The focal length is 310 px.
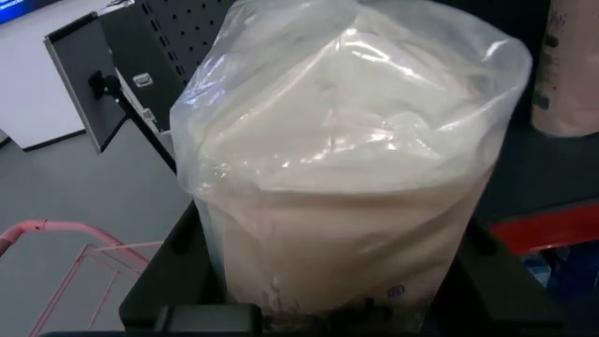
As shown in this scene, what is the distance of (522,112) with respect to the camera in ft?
1.47

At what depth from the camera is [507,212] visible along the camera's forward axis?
1.123 feet

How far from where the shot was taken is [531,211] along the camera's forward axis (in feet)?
1.09

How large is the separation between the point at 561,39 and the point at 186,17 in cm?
50.4

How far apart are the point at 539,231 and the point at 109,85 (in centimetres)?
93.7

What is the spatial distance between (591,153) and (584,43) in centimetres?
13.1

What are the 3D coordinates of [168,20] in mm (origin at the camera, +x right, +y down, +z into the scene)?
(-204, -245, 489)

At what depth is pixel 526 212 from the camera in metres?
0.33

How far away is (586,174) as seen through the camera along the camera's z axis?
13.74 inches

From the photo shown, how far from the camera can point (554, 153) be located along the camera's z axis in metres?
0.38

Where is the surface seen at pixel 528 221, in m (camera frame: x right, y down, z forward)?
(0.249, 0.051, 0.328)

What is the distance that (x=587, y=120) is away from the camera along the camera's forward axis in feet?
1.21

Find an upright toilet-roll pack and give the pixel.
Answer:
(346,168)

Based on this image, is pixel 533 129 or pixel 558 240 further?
pixel 533 129

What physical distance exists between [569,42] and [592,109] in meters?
0.09

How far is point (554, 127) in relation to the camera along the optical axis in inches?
15.53

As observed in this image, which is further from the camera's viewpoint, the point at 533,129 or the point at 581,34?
the point at 533,129
